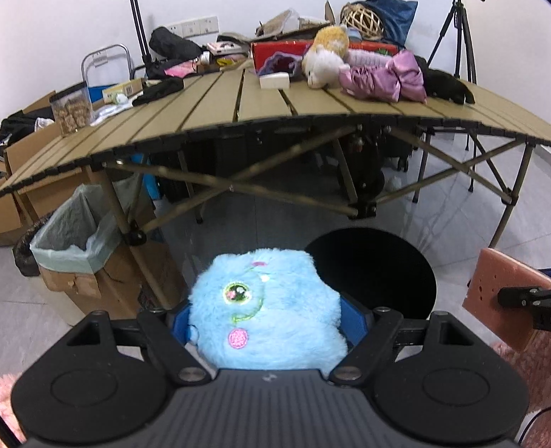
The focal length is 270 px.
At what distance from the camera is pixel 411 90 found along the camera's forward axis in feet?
0.901

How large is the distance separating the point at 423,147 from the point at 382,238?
0.171 metres

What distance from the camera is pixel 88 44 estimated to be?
882 millimetres

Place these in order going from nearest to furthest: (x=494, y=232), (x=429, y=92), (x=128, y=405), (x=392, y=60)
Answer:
(x=128, y=405)
(x=392, y=60)
(x=429, y=92)
(x=494, y=232)

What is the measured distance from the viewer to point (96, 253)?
355 millimetres

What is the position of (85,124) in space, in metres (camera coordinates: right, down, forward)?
(-0.367, -0.197, 0.390)

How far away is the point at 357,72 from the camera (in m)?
0.269

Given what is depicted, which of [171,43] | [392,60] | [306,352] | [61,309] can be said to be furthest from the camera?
[171,43]

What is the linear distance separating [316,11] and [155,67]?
0.790 m

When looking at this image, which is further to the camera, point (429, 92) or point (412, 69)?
point (429, 92)

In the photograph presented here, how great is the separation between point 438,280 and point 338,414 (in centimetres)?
76.5

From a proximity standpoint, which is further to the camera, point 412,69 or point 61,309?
point 61,309

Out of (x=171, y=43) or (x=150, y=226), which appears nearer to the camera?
(x=150, y=226)

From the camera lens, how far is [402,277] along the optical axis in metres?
0.421

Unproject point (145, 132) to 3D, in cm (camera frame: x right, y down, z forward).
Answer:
(-14.5, -10.3, 26.0)

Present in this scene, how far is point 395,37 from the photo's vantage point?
87.2cm

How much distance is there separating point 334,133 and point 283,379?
335 millimetres

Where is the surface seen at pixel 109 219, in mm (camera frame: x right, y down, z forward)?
(-287, -9, 396)

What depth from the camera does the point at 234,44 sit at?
30.76 inches

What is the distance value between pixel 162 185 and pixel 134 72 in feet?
1.574

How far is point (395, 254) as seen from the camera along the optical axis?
0.426 meters

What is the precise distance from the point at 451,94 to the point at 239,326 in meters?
0.427

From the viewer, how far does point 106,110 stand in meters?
0.450
